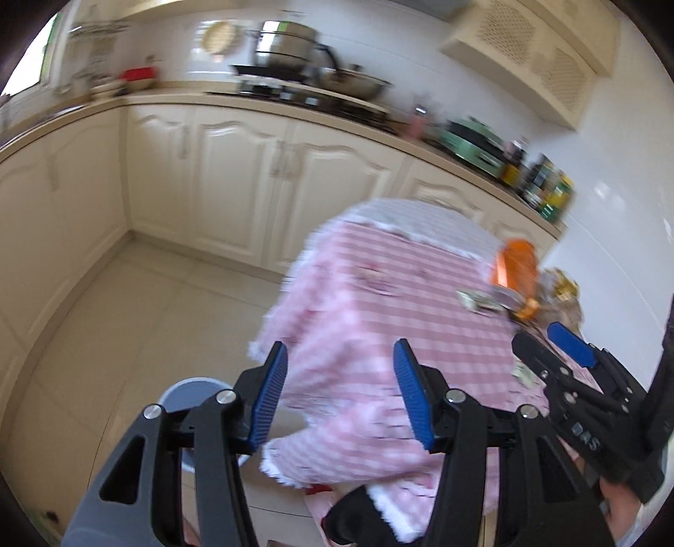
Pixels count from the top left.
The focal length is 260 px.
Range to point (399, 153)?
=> 30.4 inches
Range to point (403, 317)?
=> 9.8 inches
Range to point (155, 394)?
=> 25.7 inches
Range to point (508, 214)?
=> 33.7 inches
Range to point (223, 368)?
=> 32.6 inches
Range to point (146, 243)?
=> 43.8 inches
